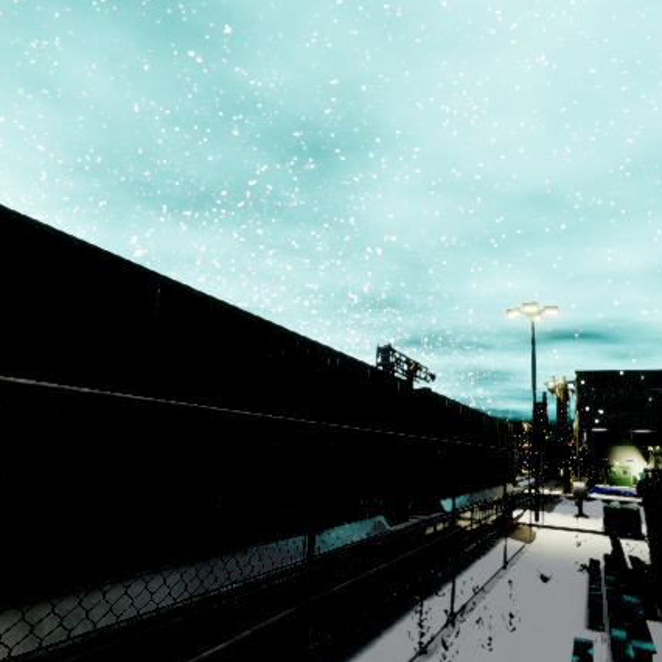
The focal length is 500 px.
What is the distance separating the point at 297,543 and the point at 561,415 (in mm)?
44148

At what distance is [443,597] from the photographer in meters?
9.80

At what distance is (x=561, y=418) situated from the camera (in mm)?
43966

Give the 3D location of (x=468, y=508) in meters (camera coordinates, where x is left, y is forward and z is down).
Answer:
(-3.59, 12.67, 4.64)

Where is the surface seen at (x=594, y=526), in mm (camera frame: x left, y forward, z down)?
(-11715, 21256, 8712)

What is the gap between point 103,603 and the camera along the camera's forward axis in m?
3.65

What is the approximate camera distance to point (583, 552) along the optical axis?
15.8 metres

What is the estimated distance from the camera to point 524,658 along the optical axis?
730 cm

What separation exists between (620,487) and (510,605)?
2402 inches

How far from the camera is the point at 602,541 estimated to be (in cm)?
1815

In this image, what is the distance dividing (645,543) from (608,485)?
167 feet

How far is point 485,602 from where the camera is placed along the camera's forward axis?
10034 millimetres

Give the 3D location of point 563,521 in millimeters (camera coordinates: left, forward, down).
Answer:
(-10827, 22369, 8903)

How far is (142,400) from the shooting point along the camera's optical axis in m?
2.99

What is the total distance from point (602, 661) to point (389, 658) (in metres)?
3.32

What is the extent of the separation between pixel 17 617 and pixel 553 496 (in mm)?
41901

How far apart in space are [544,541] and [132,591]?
1751cm

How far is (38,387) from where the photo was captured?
96.9 inches
